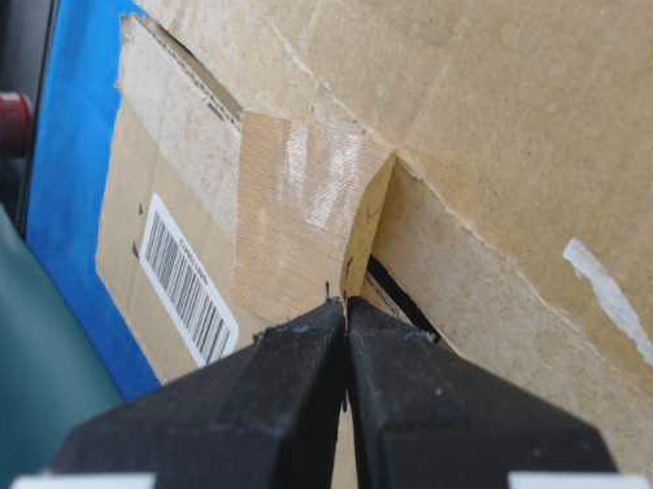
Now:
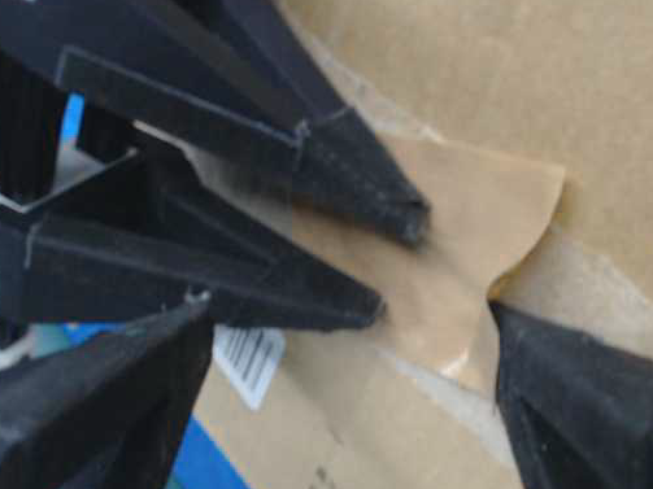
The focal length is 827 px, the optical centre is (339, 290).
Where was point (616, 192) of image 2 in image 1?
[525, 196]
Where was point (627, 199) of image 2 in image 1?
[535, 202]
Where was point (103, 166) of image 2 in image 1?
moved
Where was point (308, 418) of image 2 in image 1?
hidden
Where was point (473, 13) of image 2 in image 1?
[419, 24]
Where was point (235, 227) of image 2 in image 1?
moved
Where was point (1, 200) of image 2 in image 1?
moved
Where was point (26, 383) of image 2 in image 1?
on the gripper
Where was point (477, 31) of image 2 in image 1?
[421, 41]
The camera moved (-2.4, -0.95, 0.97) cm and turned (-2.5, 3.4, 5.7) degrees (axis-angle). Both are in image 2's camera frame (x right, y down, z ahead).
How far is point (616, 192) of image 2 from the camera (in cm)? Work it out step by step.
Match in image 1: (525, 196)
Lens distortion: small
With the camera's turn undone = (525, 196) rotated by (2.5, -3.4, -5.7) degrees = (463, 145)
Parallax in x = 463 − 616 = -153 px
Pixels from centre = 463 − 339 = 124 px
Depth = (focal length × move right − pixels from centre × move ahead) ÷ parallax = (827 × (-2.4) − 124 × 0.97) ÷ (-153) = (-1984.8 − 120.28) ÷ (-153) = -2105.08 ÷ (-153) = 13.8 cm
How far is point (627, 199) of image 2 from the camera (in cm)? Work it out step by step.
Match in image 1: (535, 202)
Lens distortion: small
With the camera's turn undone = (535, 202) rotated by (2.5, -3.4, -5.7) degrees = (474, 150)
Parallax in x = 474 − 627 = -153 px
Pixels from centre = 474 − 339 = 135 px
Depth = (focal length × move right − pixels from centre × move ahead) ÷ parallax = (827 × (-2.4) − 135 × 0.97) ÷ (-153) = (-1984.8 − 130.95) ÷ (-153) = -2115.75 ÷ (-153) = 13.8 cm
